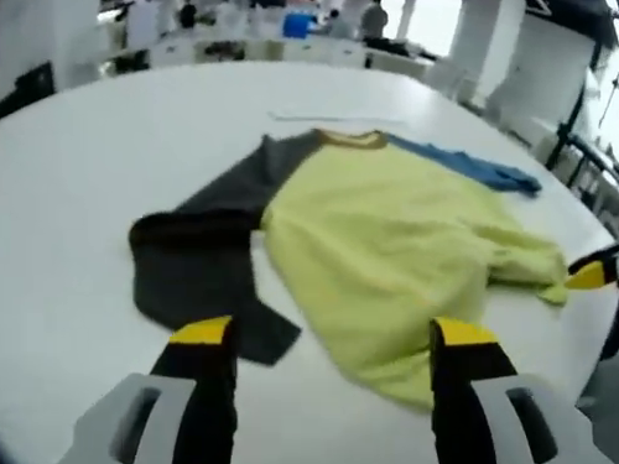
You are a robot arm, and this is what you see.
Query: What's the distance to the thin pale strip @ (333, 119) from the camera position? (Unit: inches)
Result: 18.1 in
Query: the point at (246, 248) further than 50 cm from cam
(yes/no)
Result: no
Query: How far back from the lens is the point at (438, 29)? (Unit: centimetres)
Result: 353.1 cm
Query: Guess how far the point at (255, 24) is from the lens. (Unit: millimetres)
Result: 1714 mm
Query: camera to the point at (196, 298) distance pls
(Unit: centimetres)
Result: 17.8 cm
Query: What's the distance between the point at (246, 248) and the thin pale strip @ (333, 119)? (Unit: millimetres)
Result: 342 mm
